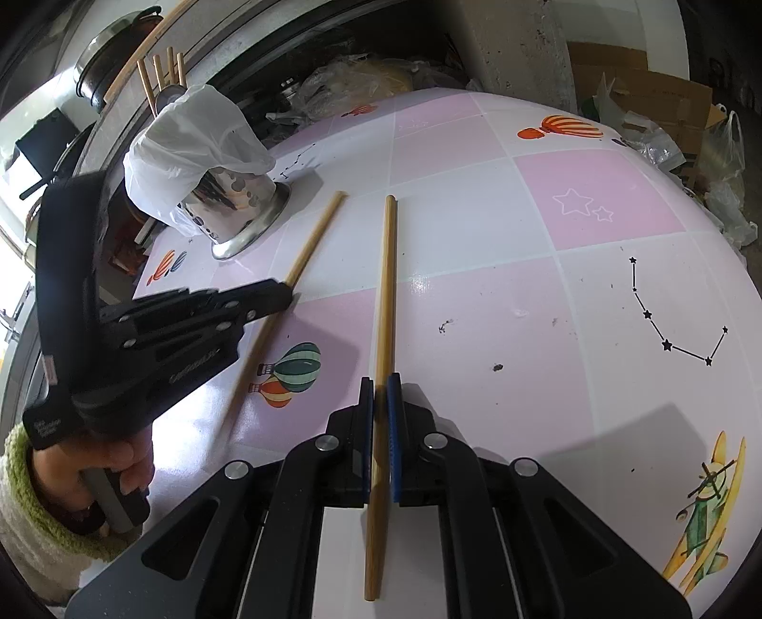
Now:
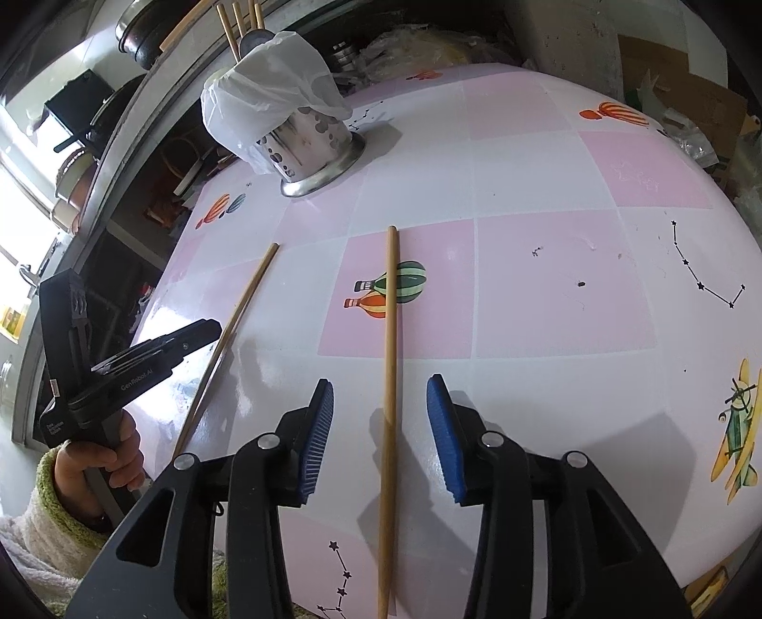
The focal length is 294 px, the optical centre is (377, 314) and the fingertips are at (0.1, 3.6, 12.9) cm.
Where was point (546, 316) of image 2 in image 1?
[451, 412]
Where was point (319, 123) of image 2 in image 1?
[235, 181]
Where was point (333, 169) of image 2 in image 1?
[258, 225]
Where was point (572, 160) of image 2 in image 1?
[504, 196]
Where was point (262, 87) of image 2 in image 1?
[172, 152]
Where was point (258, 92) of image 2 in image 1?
[169, 156]
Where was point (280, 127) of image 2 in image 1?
[197, 189]
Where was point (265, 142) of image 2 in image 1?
[186, 205]
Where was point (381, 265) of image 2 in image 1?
[284, 346]
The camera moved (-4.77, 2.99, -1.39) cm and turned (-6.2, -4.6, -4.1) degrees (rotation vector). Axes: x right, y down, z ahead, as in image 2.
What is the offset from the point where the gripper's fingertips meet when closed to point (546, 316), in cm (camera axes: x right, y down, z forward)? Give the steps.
In image 1: (451, 412)
Lens distortion: too large to triangulate
Depth ≈ 13.0 cm
Right of the camera ≈ 8.5 cm
Down from the camera ≈ 0.1 cm
Offset = (right, down, depth) - fingertips = (8.5, 0.1, 13.0) - (0.1, 3.6, 12.9) = (8.4, -3.5, 0.1) cm
Between the fingers? no
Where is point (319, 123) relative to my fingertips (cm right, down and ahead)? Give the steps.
In image 1: (235, 181)
Lens distortion: too large to triangulate
Depth ≈ 24.4 cm
Right of the camera ≈ -5.8 cm
Down from the camera ≈ -19.2 cm
Offset = (right, down, depth) - fingertips = (-5.8, -19.2, 24.4) - (0.1, 3.6, 12.9) = (-5.9, -22.8, 11.5) cm
Between the fingers? no
